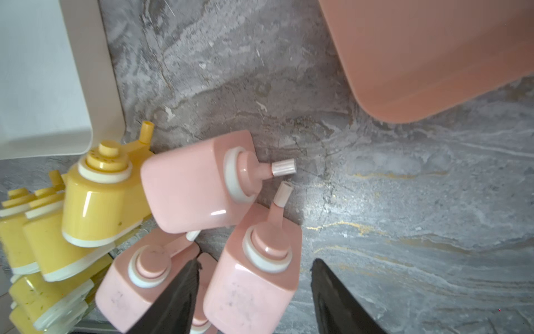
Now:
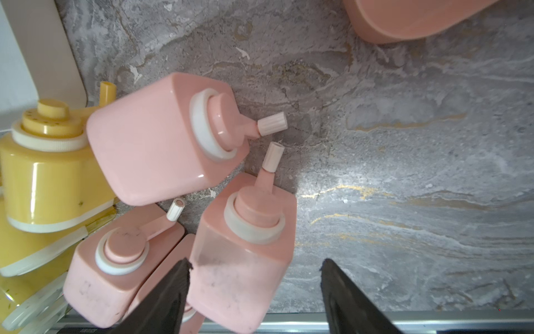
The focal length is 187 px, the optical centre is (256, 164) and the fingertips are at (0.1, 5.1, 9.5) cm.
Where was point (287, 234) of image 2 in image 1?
[294, 265]
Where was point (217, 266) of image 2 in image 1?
[235, 289]
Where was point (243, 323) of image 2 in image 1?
out of view
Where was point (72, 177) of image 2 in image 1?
[117, 203]
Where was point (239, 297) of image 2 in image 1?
[252, 317]
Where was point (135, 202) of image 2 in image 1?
[172, 231]
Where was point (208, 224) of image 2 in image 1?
[230, 254]
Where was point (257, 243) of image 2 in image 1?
[269, 273]
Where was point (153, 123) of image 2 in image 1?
[195, 174]
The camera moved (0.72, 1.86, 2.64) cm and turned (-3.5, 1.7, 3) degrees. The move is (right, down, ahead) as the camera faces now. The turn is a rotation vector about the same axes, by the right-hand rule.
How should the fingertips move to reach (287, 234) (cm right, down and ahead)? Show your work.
Match in image 1: (294, 265)
Lens distortion: small, but non-square pixels can throw off triangulation
Estimated depth: about 10.9 cm
Right of the camera: about 1.8 cm
Down from the camera: about 3.8 cm
Offset = (right, down, depth) - fingertips = (1.8, 3.8, 10.9) - (0.1, 5.1, 9.5) = (1.7, -1.3, 1.4) cm
Between the fingers? no
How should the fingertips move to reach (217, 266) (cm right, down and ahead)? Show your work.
Match in image 1: (235, 289)
Lens distortion: small
Without the rotation = (235, 289) rotated by (3.5, -1.7, -3) degrees = (236, 274)
Parallax in x = 236 - 217 = 19 px
Pixels from centre = 236 - 256 = -20 px
Depth = (focal length * move right - pixels from centre * move ahead) / parallax = (187 * 0.72 - (-20) * 2.64) / 19 = (134.64 - (-52.8)) / 19 = 187.44 / 19 = 9.9 cm
Right of the camera: about -2.0 cm
Down from the camera: about 5.0 cm
Offset = (right, down, depth) - fingertips = (-2.0, 5.0, 9.9) - (0.1, 5.1, 9.5) = (-2.1, -0.1, 0.4) cm
Between the fingers? maybe
